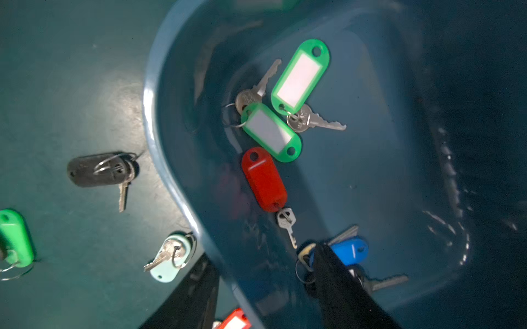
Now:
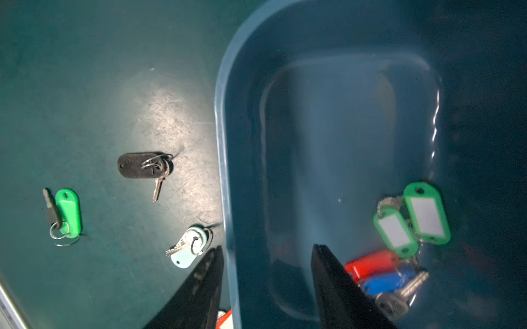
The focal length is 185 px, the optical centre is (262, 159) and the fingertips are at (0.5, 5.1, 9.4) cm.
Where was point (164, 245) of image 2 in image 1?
[141, 260]
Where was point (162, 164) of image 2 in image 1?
[124, 165]
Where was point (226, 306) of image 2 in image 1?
[222, 314]
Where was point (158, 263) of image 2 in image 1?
[137, 281]
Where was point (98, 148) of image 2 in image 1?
[40, 155]
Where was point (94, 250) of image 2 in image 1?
[54, 277]
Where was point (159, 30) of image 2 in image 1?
out of view
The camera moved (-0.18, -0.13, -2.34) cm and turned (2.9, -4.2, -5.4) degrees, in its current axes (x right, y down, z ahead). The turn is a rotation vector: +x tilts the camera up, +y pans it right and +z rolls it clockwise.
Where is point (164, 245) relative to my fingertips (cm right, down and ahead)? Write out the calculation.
In image 1: (141, 260)
Lens distortion: small
With the camera's turn undone = (141, 260) rotated by (-2.9, 4.2, 5.4) degrees = (148, 256)
Disparity in x = 148 - 164 = -16 px
Pixels from centre = 148 - 262 = -114 px
Depth = (focal length · move right - pixels from centre · move ahead) / disparity = (185 · (-0.18) - (-114) · (-2.34)) / (-16) = (-33.3 - 266.76) / (-16) = -300.06 / (-16) = 18.8 cm
Right of the camera ≈ -9.9 cm
Down from the camera ≈ 8.2 cm
Offset = (right, down, depth) - fingertips = (-9.9, 8.2, 18.8) - (0.5, 5.1, 9.4) = (-10.4, 3.1, 9.4) cm
Between the fingers? no
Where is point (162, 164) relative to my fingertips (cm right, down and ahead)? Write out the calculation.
In image 1: (124, 165)
Lens distortion: small
With the camera's turn undone = (124, 165) rotated by (-2.9, 4.2, 5.4) degrees = (144, 162)
Disparity in x = 144 - 162 = -18 px
Pixels from centre = 144 - 262 = -118 px
Depth = (focal length · move right - pixels from centre · move ahead) / disparity = (185 · (-0.18) - (-118) · (-2.34)) / (-18) = (-33.3 - 276.12) / (-18) = -309.42 / (-18) = 17.2 cm
Right of the camera = (x - centre x) · depth / focal length = (162 - 262) · 17.2 / 185 = -9.3 cm
Down from the camera = (y - centre y) · depth / focal length = (164 - 159) · 17.2 / 185 = 0.5 cm
Offset = (right, down, depth) - fingertips = (-9.3, 0.5, 17.2) - (0.5, 5.1, 9.4) = (-9.8, -4.6, 7.8) cm
Between the fingers? no
